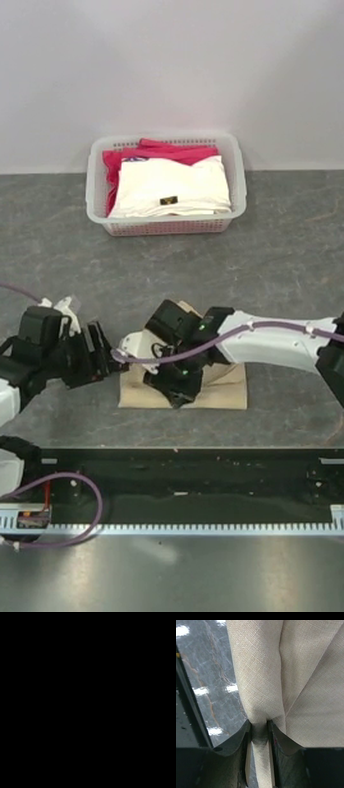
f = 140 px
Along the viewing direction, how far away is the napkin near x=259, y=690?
115 mm.
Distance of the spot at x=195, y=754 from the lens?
34 mm.
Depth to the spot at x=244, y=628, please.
101 mm.
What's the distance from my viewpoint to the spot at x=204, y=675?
157 mm.
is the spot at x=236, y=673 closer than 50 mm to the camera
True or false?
False.
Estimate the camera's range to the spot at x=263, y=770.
148 mm.
